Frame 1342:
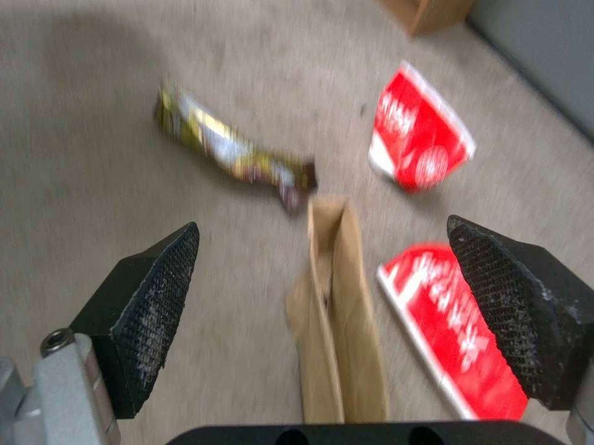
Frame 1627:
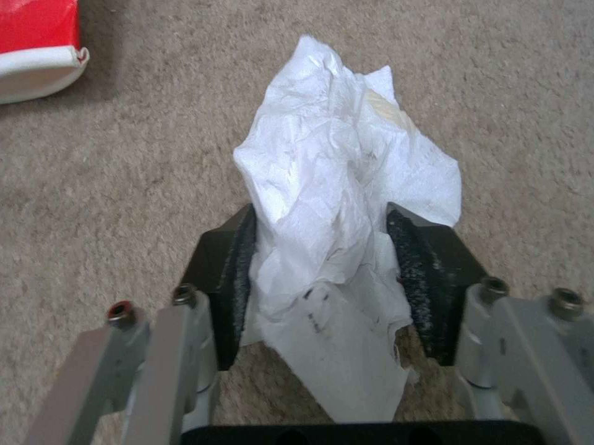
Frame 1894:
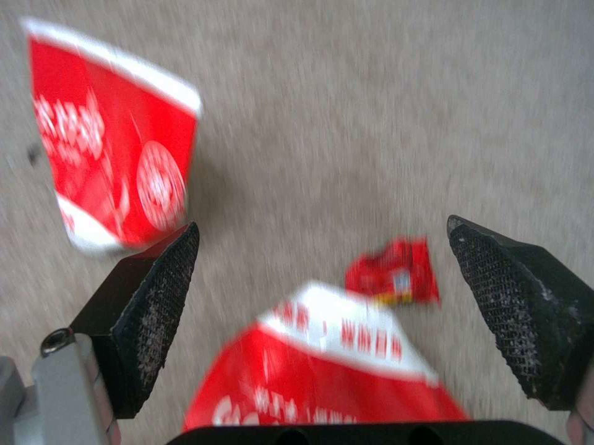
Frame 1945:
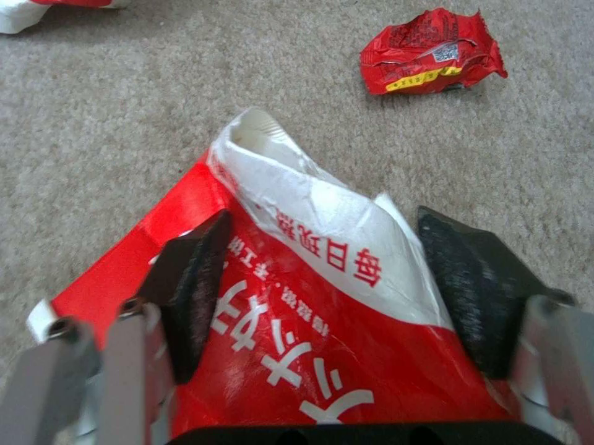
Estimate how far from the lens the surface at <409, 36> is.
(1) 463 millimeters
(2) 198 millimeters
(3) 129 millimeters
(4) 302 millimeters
2
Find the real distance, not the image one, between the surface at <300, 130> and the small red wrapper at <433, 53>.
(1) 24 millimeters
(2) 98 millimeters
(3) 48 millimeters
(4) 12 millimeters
2
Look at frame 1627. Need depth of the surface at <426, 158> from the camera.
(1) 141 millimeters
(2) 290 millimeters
1
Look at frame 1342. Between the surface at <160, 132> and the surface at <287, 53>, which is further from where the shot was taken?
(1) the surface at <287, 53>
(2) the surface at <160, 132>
1
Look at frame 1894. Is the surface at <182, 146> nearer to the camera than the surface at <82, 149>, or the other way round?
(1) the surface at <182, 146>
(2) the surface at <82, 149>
1
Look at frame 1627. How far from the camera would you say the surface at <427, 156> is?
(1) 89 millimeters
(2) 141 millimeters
2
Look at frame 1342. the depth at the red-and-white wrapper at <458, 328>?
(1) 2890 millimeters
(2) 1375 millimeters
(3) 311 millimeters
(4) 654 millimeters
3
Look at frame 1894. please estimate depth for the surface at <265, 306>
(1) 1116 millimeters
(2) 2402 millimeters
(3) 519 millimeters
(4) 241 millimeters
4
